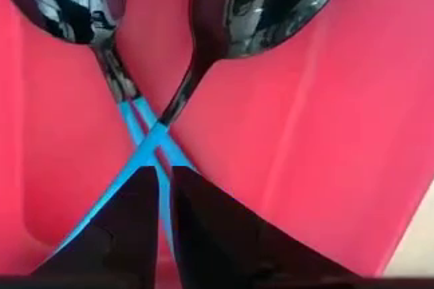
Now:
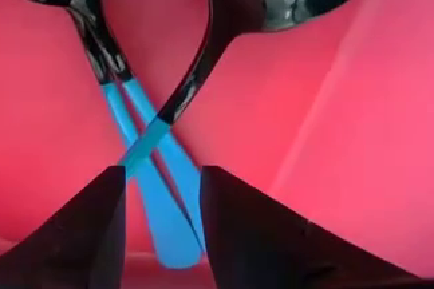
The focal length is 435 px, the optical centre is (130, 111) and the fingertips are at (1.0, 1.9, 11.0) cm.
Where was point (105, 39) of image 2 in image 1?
[119, 68]
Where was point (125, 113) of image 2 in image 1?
[136, 125]
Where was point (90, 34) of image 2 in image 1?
[108, 64]
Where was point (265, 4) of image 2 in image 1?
[230, 37]
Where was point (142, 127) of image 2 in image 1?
[147, 137]
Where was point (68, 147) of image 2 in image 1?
[94, 158]
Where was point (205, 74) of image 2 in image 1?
[191, 92]
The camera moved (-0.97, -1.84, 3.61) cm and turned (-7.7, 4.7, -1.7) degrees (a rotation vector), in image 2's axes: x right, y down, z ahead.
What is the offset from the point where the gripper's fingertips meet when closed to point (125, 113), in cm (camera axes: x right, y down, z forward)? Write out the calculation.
Same point in image 1: (136, 125)
Lens distortion: small
Corrected for the turn = (136, 125) rotated by (7.7, -4.7, 1.7) degrees = (101, 66)
Disparity in y = 66 - 113 = -47 px
Pixels from centre = 66 - 111 = -45 px
Depth = (focal length * move down - pixels from centre * move ahead) / disparity = (435 * (-1.84) - (-45) * 3.61) / (-47) = (-800.4 - (-162.45)) / (-47) = -637.95 / (-47) = 13.6 cm
Right of the camera = (x - centre x) * depth / focal length = (125 - 130) * 13.6 / 435 = -0.2 cm
Down from the camera = (y - centre y) * depth / focal length = (113 - 111) * 13.6 / 435 = 0.1 cm
From the fingertips = (right, down, depth) - fingertips = (-0.2, 0.1, 13.6) - (1.0, 1.9, 11.0) = (-1.2, -1.8, 2.6) cm
Between the fingers? no
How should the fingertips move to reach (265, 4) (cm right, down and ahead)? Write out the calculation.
Same point in image 1: (230, 37)
Lens distortion: small
Corrected for the turn = (230, 37) rotated by (7.7, -4.7, 1.7) degrees = (199, -21)
Disparity in x = 199 - 265 = -66 px
Pixels from centre = 199 - 130 = 69 px
Depth = (focal length * move right - pixels from centre * move ahead) / disparity = (435 * (-0.97) - 69 * 3.61) / (-66) = (-421.95 - 249.09) / (-66) = -671.04 / (-66) = 10.2 cm
Right of the camera = (x - centre x) * depth / focal length = (265 - 130) * 10.2 / 435 = 3.2 cm
Down from the camera = (y - centre y) * depth / focal length = (4 - 111) * 10.2 / 435 = -2.5 cm
From the fingertips = (right, down, depth) - fingertips = (3.2, -2.5, 10.2) - (1.0, 1.9, 11.0) = (2.2, -4.4, -0.8) cm
Between the fingers? no
